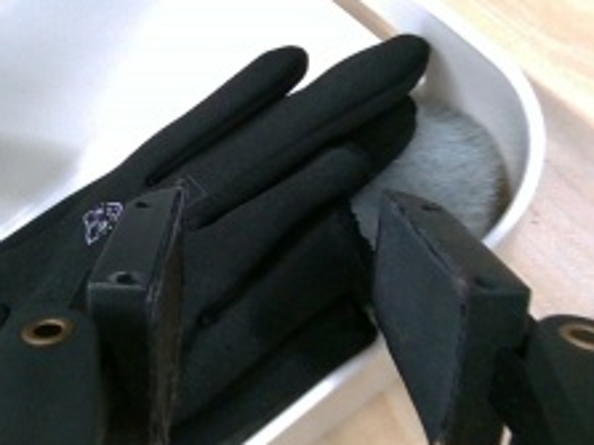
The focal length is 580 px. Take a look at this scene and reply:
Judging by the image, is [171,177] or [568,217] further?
[568,217]

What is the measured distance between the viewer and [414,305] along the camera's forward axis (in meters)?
0.088

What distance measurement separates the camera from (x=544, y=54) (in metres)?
0.251

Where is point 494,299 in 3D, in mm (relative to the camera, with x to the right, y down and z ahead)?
(23, 9, 72)

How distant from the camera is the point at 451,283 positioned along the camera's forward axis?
76mm

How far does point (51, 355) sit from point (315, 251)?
7.0 cm

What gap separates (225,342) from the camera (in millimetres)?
130

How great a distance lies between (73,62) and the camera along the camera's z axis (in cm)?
25.5

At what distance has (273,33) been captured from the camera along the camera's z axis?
0.279 m

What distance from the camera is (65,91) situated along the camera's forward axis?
26.3cm

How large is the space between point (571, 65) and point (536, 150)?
0.442ft

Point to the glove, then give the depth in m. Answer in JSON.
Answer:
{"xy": [259, 153], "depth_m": 0.157}

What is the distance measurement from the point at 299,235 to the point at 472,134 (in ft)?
0.221

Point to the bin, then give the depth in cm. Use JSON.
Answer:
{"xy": [59, 43], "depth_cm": 24.5}

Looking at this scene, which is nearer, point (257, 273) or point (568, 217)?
point (257, 273)

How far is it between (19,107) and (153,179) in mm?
128

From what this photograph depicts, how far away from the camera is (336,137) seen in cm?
15.8

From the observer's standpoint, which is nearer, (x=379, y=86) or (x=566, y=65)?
(x=379, y=86)

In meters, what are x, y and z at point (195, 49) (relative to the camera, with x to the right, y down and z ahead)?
(-0.051, -0.088, 0.286)
